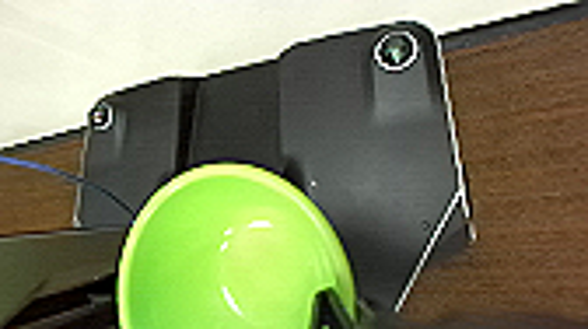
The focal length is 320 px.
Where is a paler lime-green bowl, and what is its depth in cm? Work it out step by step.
Position in the image: (232, 253)
Edge pixels: (124, 246), (341, 246)
Apparent size = 341 - 124 = 217 px
Real size ≈ 11.2 cm
Depth = focal length · real size / apparent size = 320 · 11.2 / 217 = 16.5 cm
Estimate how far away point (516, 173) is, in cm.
59.2
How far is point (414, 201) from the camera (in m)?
0.38
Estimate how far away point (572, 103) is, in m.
0.57
